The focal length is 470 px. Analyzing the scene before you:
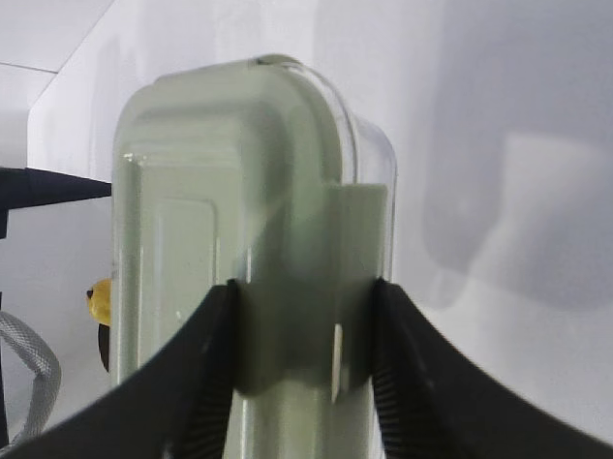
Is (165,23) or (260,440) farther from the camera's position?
(165,23)

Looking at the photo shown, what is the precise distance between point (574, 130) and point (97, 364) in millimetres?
363

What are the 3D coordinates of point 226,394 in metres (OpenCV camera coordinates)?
(-0.016, 0.032, 0.095)

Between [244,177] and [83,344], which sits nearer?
[244,177]

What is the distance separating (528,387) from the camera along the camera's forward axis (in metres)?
0.184

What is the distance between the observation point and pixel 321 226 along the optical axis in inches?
3.97

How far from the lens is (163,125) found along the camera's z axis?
0.446 ft

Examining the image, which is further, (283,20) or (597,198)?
(283,20)

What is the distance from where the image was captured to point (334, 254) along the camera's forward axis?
0.101 m

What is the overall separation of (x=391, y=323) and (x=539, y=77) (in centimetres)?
13.3

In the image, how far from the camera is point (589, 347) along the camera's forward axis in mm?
168

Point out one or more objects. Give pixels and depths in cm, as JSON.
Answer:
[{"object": "lunch box", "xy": [238, 182], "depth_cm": 11.2}]

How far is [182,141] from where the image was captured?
128 millimetres

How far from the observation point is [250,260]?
109mm

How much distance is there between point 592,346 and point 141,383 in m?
0.155

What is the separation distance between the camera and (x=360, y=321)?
108mm

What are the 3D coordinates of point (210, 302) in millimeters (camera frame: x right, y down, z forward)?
(-21, 16, 103)

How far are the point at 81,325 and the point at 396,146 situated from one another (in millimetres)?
291
